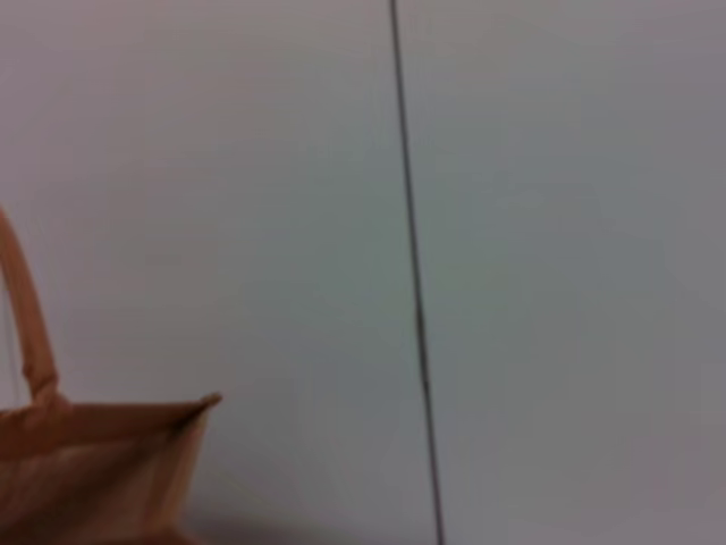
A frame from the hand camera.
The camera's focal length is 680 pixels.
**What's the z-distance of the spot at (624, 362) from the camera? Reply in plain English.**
The range from the camera to the spot at (624, 362) is 363 millimeters.

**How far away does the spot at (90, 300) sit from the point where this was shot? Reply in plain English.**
The estimated depth of the spot at (90, 300) from the camera is 507 millimeters.

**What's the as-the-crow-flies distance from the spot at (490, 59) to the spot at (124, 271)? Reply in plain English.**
Going straight from the spot at (490, 59) to the spot at (124, 271) covers 295 millimeters.

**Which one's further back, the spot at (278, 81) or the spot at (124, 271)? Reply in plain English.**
Measured from the camera, the farther of the spot at (278, 81) and the spot at (124, 271) is the spot at (124, 271).

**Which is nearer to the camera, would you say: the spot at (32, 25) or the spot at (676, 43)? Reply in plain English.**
From the camera's viewpoint, the closer of the spot at (32, 25) and the spot at (676, 43) is the spot at (676, 43).

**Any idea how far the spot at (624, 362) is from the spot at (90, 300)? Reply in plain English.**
The spot at (624, 362) and the spot at (90, 300) sit about 369 millimeters from each other.

